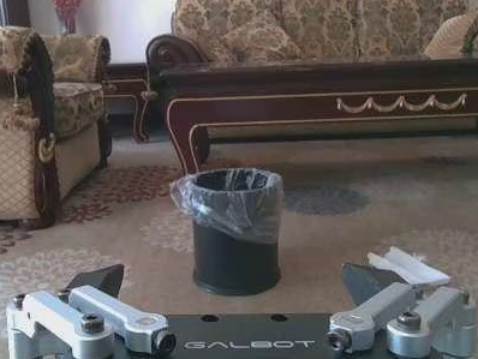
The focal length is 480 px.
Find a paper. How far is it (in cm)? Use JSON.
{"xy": [408, 263], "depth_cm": 121.9}
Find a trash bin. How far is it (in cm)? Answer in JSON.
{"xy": [237, 229], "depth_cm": 108.9}
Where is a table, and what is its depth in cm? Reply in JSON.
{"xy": [365, 87], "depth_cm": 166.7}
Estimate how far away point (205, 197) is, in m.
1.11
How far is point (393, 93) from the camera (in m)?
1.67
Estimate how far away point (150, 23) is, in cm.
366.1
